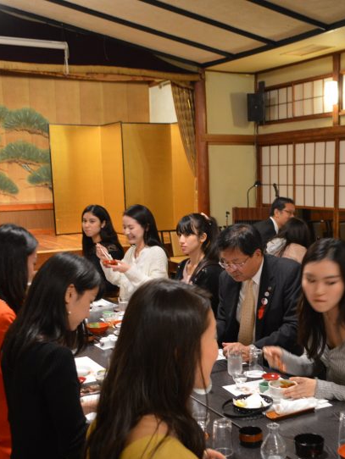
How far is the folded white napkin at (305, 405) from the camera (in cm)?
214.1
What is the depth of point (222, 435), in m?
1.796
